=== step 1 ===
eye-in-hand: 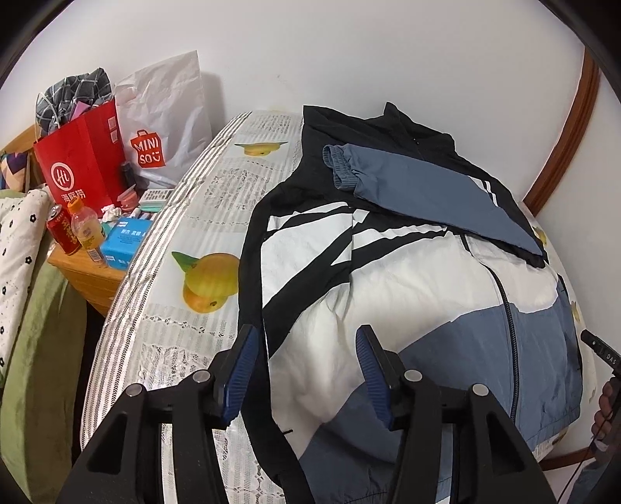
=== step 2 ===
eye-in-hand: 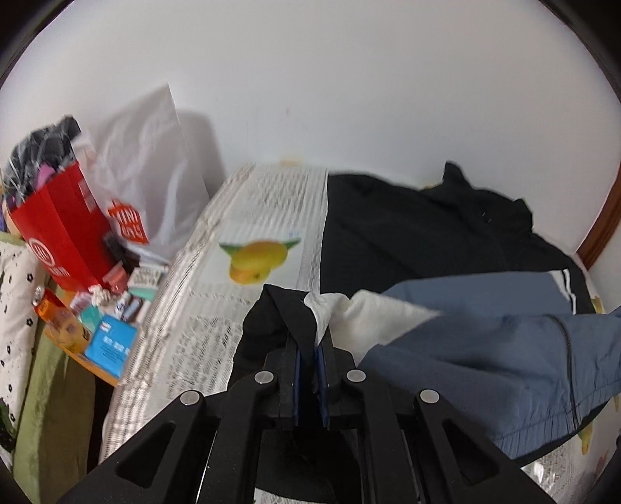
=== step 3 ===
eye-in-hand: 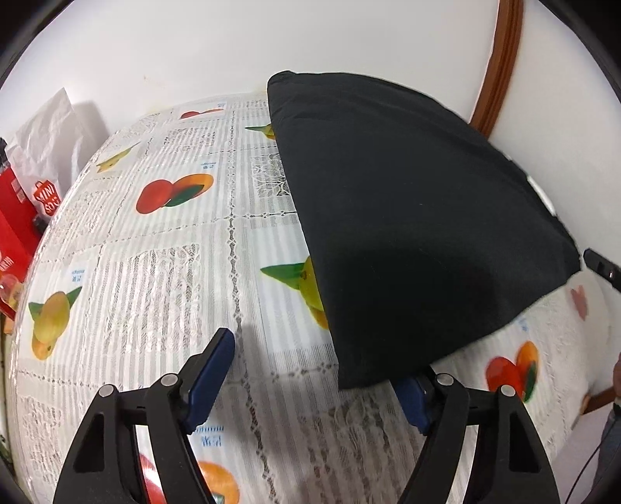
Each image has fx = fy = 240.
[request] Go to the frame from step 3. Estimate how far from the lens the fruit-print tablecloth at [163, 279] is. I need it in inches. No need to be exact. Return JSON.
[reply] {"estimate_in": 5}
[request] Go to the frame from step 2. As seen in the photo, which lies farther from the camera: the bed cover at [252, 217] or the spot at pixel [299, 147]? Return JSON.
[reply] {"estimate": "spot at pixel [299, 147]"}
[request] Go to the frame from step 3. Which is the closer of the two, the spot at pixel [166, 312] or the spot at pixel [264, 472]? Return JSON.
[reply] {"estimate": "spot at pixel [264, 472]"}
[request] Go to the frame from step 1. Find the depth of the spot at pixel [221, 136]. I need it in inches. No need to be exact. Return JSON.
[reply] {"estimate_in": 14}
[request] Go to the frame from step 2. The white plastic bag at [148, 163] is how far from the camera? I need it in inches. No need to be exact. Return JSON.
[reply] {"estimate_in": 11}
